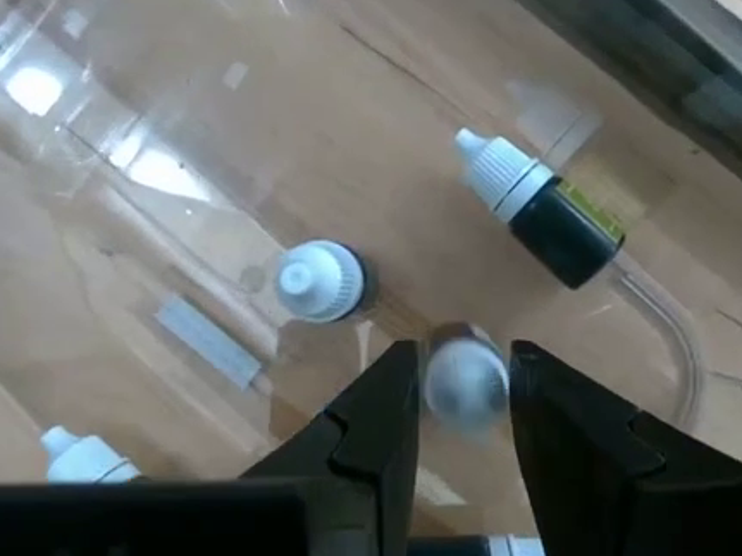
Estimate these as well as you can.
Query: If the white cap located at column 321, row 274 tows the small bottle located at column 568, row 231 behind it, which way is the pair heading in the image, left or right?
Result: Left.
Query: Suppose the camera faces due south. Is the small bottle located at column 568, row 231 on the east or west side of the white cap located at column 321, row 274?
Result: West.
